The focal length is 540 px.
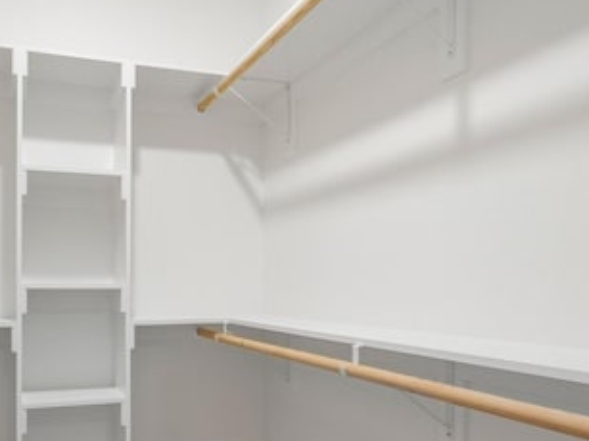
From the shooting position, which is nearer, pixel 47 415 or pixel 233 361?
pixel 47 415

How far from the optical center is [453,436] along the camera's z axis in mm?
1430

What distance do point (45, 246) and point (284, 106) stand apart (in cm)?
116

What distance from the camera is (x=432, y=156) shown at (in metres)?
1.60

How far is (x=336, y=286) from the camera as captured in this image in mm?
1936

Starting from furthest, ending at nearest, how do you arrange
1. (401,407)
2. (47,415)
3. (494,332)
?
(47,415) > (401,407) > (494,332)

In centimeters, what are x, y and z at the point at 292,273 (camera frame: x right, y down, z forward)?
(-2, 22, 223)

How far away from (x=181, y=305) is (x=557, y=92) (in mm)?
1563

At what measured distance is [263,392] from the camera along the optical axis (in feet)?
7.95

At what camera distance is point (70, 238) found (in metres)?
2.06

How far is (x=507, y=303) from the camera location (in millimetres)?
1339

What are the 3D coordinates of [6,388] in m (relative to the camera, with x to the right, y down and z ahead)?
(-1.13, 0.65, 1.88)

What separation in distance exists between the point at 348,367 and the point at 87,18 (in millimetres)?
1819

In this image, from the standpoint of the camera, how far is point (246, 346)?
1.71 metres

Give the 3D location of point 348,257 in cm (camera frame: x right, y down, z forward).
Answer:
(17, 14, 189)

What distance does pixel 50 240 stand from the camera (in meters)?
2.03

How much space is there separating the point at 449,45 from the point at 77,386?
5.70 feet

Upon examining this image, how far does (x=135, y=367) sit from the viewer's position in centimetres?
217

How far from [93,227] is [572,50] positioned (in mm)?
1646

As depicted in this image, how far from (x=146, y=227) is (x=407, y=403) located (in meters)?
1.28

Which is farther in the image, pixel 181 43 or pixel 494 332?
pixel 181 43

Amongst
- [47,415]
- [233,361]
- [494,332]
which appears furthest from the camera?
[233,361]

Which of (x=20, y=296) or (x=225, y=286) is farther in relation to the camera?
(x=225, y=286)
